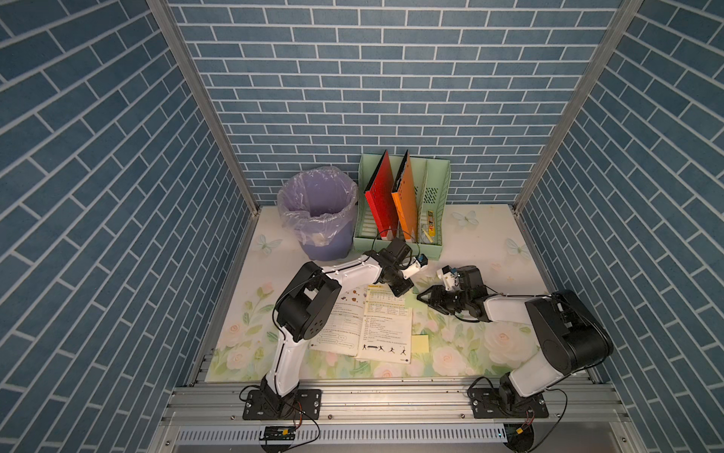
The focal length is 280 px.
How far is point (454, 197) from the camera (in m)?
1.23
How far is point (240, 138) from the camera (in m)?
1.00
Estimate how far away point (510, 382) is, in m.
0.66
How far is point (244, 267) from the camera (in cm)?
104.2
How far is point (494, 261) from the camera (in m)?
1.05
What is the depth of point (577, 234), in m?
0.92
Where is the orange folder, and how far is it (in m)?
(403, 191), 0.879 m
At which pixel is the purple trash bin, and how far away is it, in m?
(317, 206), 1.040 m
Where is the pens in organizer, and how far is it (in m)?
(431, 232), 1.129 m
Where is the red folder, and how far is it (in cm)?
(381, 195), 87.3 cm
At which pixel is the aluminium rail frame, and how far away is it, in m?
(384, 414), 0.741 m
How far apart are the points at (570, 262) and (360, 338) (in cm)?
75.4
